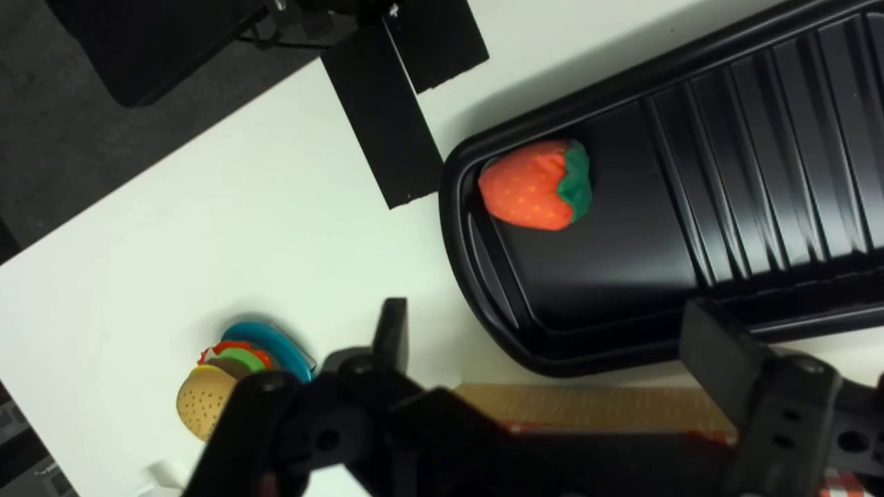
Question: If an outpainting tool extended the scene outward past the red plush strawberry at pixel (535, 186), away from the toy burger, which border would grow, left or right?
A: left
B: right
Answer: B

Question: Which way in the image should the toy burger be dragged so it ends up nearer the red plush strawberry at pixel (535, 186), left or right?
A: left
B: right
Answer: B

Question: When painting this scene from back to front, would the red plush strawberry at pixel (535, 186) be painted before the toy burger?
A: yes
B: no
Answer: B

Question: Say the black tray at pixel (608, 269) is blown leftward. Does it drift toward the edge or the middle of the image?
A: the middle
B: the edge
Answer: A

